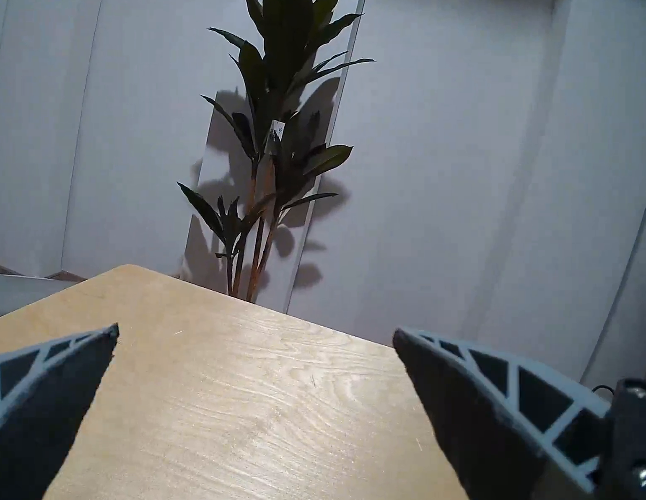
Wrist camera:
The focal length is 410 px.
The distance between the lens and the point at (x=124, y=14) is 176 centimetres.
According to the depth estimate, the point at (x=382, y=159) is 183 centimetres from the camera.
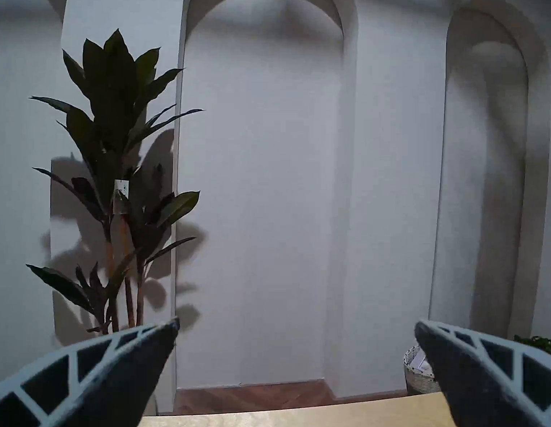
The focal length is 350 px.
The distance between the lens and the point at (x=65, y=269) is 145 centimetres.
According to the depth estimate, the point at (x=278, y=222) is 180 centimetres from the camera.
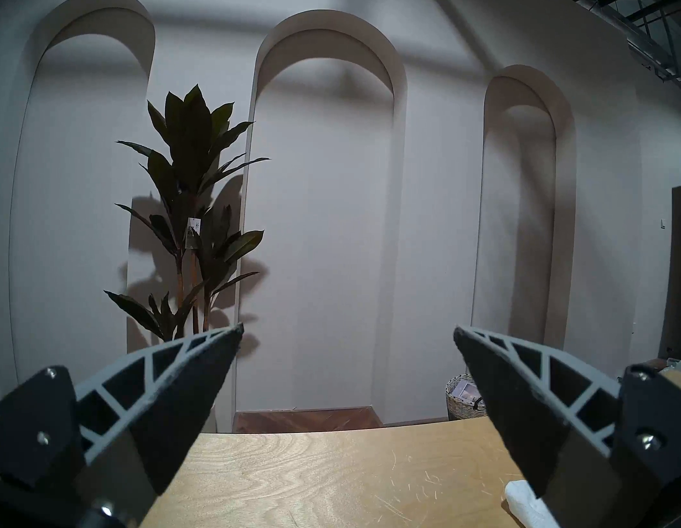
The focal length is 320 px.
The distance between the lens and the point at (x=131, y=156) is 148 centimetres.
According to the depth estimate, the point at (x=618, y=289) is 209 centimetres from the camera.
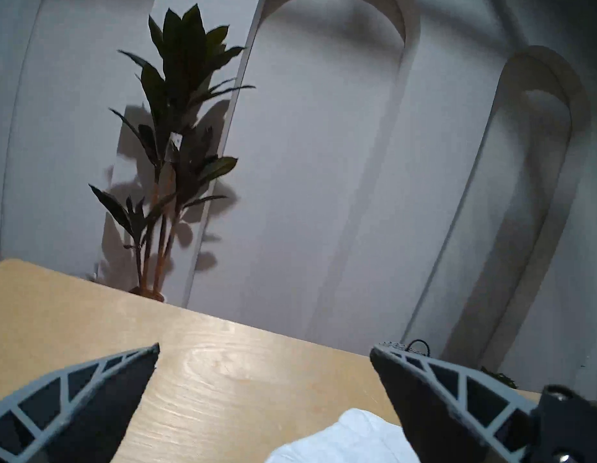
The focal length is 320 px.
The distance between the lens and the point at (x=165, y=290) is 165 centimetres.
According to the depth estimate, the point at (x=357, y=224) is 173 centimetres from the camera.
